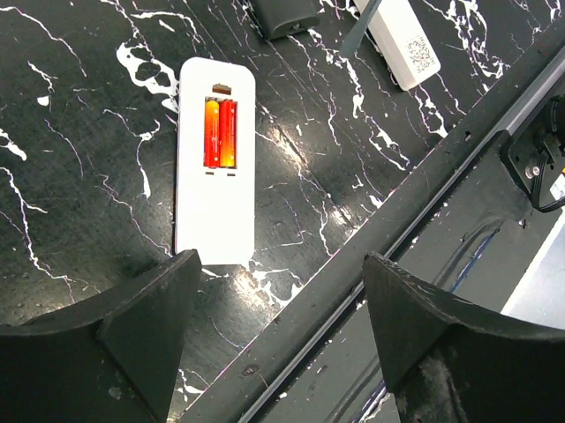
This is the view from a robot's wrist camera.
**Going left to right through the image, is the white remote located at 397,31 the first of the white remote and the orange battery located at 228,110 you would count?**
no

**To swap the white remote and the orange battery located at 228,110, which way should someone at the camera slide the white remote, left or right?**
left

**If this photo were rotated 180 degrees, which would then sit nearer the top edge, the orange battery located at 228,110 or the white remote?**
the orange battery

